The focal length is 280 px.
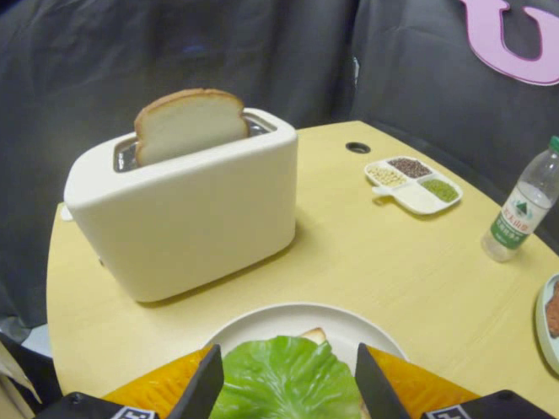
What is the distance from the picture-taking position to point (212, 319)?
26.6 centimetres

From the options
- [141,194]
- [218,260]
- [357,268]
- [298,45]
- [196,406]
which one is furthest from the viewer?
[298,45]

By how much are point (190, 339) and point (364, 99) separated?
79.9 centimetres

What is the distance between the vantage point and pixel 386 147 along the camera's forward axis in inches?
23.05

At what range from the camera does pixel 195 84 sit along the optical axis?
64.2 centimetres

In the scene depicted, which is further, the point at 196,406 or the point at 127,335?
the point at 127,335

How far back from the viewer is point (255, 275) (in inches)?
12.46

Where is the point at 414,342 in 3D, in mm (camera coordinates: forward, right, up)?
(236, 144, -159)

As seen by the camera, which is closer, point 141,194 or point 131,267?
point 141,194

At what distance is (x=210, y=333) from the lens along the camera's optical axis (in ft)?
0.824

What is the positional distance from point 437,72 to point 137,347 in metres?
0.817

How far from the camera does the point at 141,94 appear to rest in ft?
1.944

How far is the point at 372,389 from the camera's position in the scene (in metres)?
0.095

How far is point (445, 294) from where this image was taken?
28.1 cm

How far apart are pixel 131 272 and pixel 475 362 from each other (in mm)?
384

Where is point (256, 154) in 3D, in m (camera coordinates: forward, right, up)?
(0.222, -0.019, 0.052)

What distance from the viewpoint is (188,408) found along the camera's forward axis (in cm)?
7.2

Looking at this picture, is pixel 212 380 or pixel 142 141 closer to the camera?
pixel 212 380

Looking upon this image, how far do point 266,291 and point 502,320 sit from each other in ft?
1.014

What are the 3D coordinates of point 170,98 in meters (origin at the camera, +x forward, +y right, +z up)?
(0.186, -0.084, 0.101)

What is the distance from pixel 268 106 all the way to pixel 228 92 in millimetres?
134

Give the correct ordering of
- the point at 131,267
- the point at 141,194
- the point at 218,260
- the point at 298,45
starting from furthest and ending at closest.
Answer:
the point at 298,45 > the point at 218,260 > the point at 131,267 > the point at 141,194

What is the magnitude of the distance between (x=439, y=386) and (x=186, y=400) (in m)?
0.101
